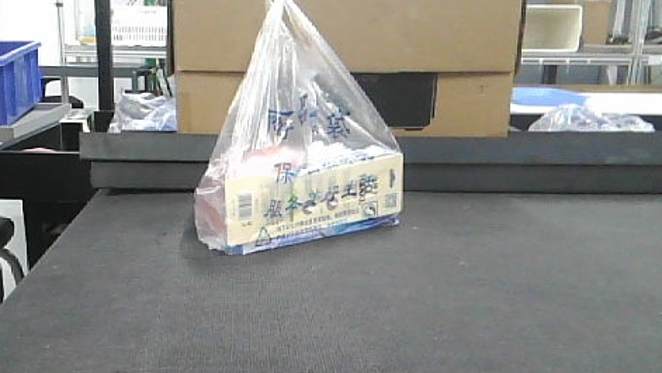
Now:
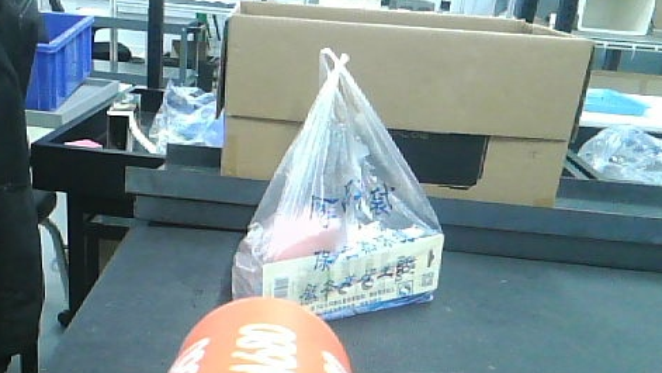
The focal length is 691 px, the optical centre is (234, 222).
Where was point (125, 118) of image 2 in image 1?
[78, 125]
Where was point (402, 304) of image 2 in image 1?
[368, 227]
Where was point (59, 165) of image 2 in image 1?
[13, 171]
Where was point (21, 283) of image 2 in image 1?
out of view
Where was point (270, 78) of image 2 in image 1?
[216, 30]
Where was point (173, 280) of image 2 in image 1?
[135, 228]
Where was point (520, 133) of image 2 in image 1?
[465, 67]
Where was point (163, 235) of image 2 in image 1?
[123, 200]
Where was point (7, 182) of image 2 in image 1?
out of view
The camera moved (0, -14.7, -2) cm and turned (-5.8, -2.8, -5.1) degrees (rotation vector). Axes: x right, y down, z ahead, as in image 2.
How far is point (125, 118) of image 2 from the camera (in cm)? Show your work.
Same point in image 1: (78, 125)
Lens distortion: small
Corrected for the turn = (78, 125) rotated by (5.8, 2.8, 5.1) degrees = (123, 41)
Disparity in y = 41 − 118 = -77 px
Pixels from centre = 41 − 222 = -181 px
Depth = (focal length × move down − pixels from centre × move ahead) ÷ disparity = (691 × (-14.7) − (-181) × (-2)) ÷ (-77) = (-10157.7 − 362) ÷ (-77) = -10519.7 ÷ (-77) = 136.6 cm
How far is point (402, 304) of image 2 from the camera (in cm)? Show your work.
Same point in image 1: (368, 227)
Lens distortion: small
Corrected for the turn = (368, 227) rotated by (5.8, 2.8, 5.1) degrees = (406, 170)
Disparity in y = 170 − 304 = -134 px
Pixels from centre = 170 − 222 = -52 px
Depth = (focal length × move down − pixels from centre × move ahead) ÷ disparity = (691 × (-14.7) − (-52) × (-2)) ÷ (-134) = (-10157.7 − 104) ÷ (-134) = -10261.7 ÷ (-134) = 76.6 cm
